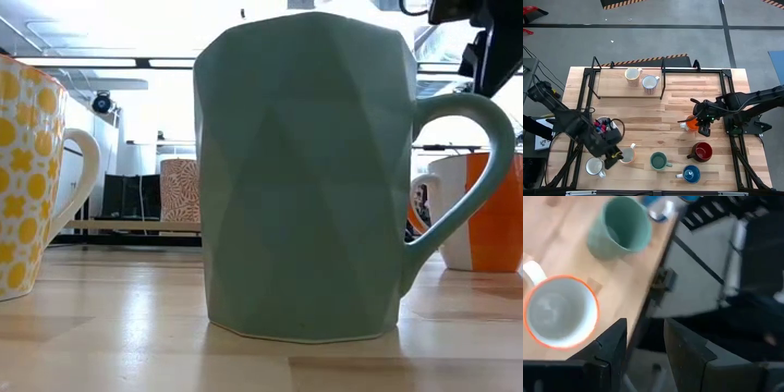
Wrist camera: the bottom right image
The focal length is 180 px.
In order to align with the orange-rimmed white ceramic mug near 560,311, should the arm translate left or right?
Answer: Left
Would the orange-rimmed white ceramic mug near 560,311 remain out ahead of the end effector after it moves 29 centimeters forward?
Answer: Nope
